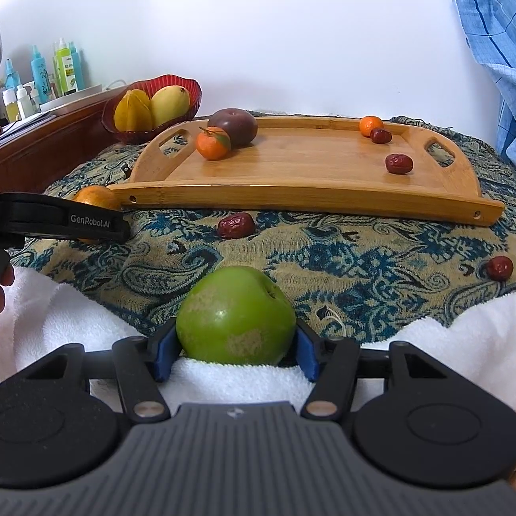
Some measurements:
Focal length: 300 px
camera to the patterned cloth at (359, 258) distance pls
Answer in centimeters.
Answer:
19.5 cm
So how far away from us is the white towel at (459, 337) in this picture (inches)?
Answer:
4.4 in
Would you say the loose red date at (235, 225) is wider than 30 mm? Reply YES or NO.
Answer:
NO
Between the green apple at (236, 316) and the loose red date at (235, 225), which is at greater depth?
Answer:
the loose red date
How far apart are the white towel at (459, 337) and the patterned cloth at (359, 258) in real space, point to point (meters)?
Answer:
0.095 m
